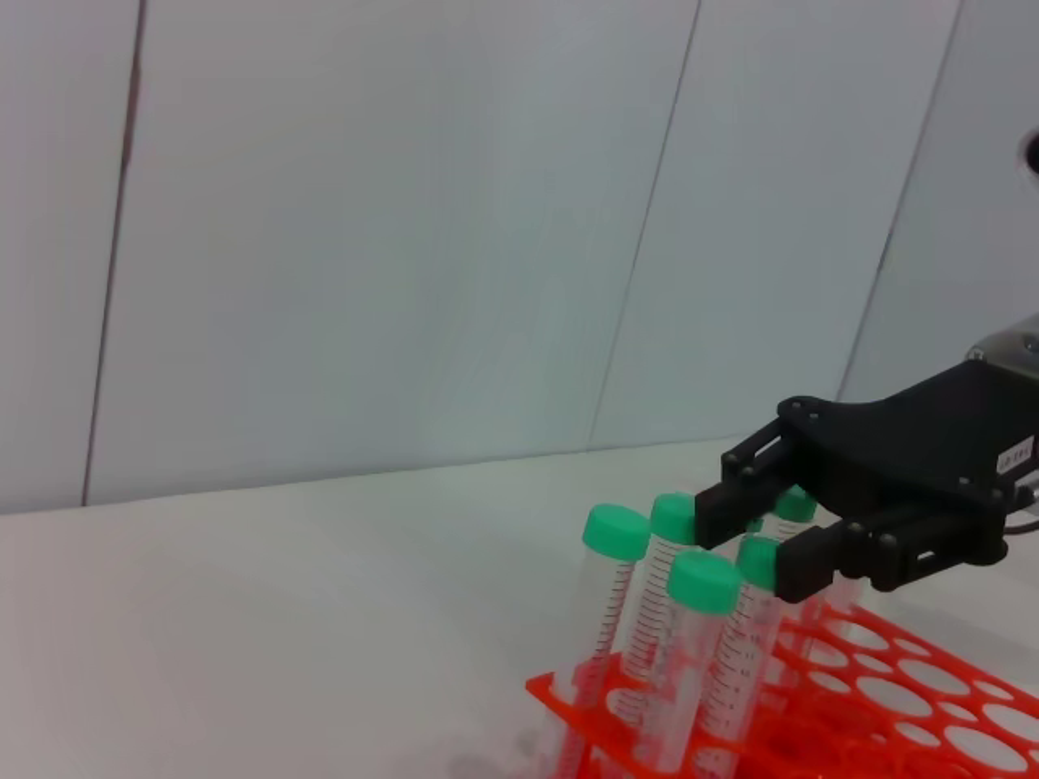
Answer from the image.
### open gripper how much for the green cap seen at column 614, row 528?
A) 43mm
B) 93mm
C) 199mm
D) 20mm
D

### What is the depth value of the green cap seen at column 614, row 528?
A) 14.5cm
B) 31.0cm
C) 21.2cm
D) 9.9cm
B

